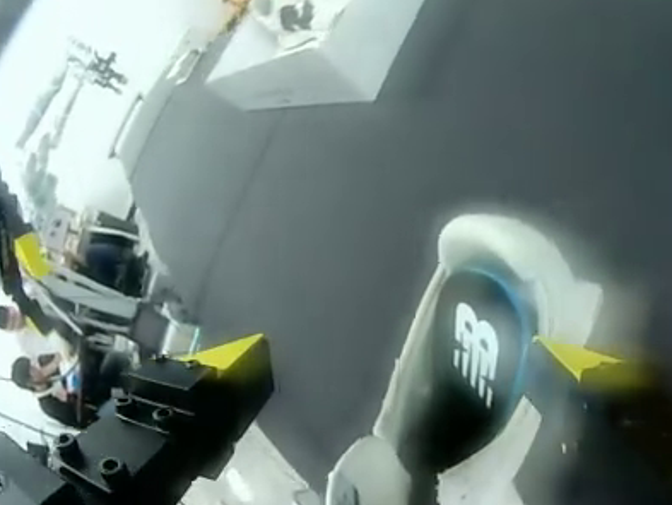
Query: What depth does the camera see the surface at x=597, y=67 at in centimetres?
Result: about 21.0 cm
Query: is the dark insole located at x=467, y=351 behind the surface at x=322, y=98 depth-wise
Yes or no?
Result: no
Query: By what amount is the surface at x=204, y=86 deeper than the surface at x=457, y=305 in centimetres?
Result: about 80.5 cm
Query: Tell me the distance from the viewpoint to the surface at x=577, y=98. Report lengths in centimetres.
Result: about 22.1 cm
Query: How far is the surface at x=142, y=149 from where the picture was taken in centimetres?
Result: about 145.2 cm
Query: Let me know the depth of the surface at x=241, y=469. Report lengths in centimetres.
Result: about 157.5 cm
